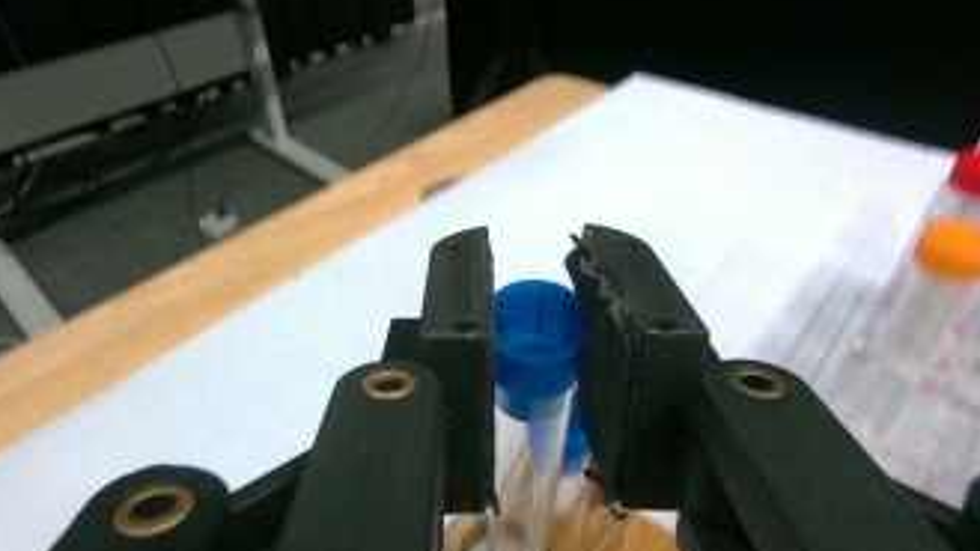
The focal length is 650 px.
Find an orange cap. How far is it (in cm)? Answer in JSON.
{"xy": [957, 248], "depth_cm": 19.9}
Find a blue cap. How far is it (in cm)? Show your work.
Position in the image: (537, 305)
Opposite edges: (539, 281), (539, 412)
Size in pixels = 412 - 281 = 131 px
True size ≈ 1.8 cm
Depth = focal length * true size / size in pixels = 650 * 1.8 / 131 = 8.9 cm
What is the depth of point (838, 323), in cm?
34.6
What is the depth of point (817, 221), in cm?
42.1
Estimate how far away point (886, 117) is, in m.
0.913
